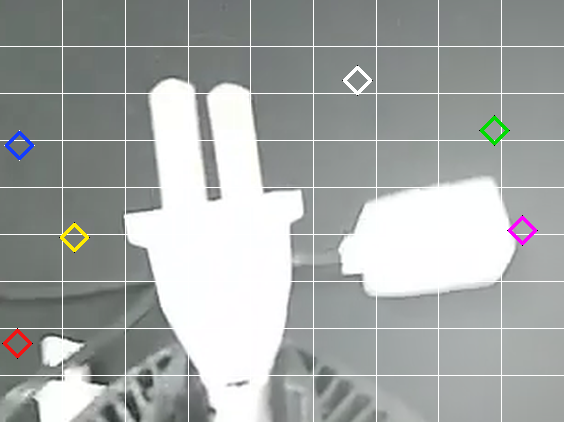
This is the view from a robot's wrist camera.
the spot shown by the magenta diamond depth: 30.0 centimetres.
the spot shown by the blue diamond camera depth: 32.0 centimetres.
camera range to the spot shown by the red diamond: 28.5 centimetres.
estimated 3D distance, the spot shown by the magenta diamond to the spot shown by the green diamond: 4.2 centimetres.
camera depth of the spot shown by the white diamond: 33.0 centimetres.
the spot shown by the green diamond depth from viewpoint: 31.8 centimetres.
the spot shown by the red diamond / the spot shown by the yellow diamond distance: 4.2 centimetres.
